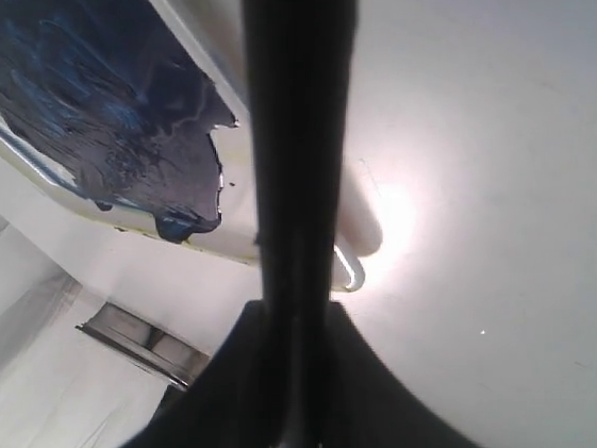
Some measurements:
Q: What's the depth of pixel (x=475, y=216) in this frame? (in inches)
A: Pixel (x=475, y=216) lies at roughly 6.2 inches from the camera.
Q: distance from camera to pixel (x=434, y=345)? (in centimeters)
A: Pixel (x=434, y=345) lies at roughly 26.8 centimeters from the camera.
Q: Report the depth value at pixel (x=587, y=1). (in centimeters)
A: Pixel (x=587, y=1) has a depth from the camera of 8.7 centimeters.
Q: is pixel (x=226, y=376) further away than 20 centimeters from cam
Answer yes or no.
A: no
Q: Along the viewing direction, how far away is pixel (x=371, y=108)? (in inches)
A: Relative to the camera, pixel (x=371, y=108) sits at a depth of 5.4 inches.
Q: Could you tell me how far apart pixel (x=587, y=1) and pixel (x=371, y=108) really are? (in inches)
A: The distance of pixel (x=587, y=1) from pixel (x=371, y=108) is about 2.3 inches.
